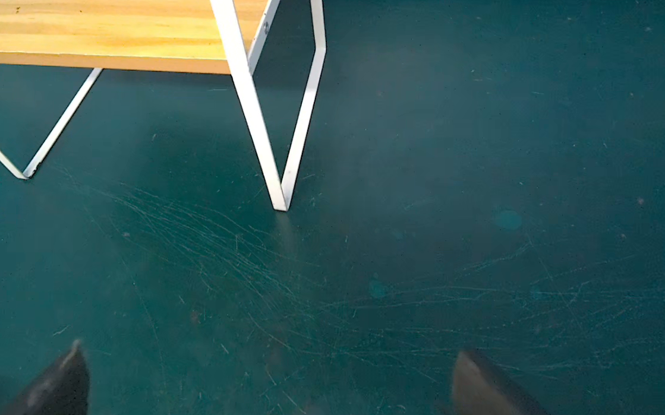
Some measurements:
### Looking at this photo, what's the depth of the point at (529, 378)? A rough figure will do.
30 cm

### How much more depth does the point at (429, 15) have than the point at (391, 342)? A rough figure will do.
19 cm

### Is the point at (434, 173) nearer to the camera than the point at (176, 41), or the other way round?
The point at (176, 41)

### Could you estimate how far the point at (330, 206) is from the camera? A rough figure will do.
37 cm

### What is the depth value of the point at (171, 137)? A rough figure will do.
41 cm

